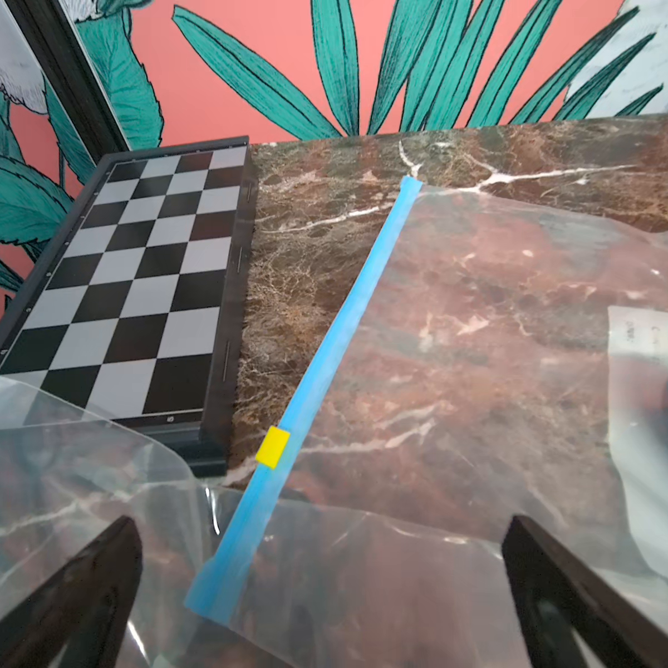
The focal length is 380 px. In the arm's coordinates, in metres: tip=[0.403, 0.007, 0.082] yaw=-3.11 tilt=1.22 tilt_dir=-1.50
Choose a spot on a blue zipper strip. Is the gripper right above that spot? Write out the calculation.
Blue zipper strip: at (220, 580)
Where the gripper would land: (338, 590)
Offset right in the picture ≈ -0.048 m
Offset up in the picture ≈ 0.005 m
Picture right, in the arm's axes = (cos(yaw), sin(yaw)) = (cos(-3.11), sin(-3.11)) = (-1.000, -0.032)
Picture up, in the arm's axes = (-sin(yaw), cos(yaw)) = (0.032, -1.000)
Move = offset right · picture right + offset up · picture up = -0.048 · (-1.000, -0.032) + 0.005 · (0.032, -1.000) = (0.048, -0.003) m
New position = tip + move = (0.403, 0.007) + (0.048, -0.003) = (0.451, 0.004) m
Length of the move = √(0.048² + (-0.003)²) = 0.048 m
Lined up (within 0.02 m)? 0.048 ≥ 0.02, so no
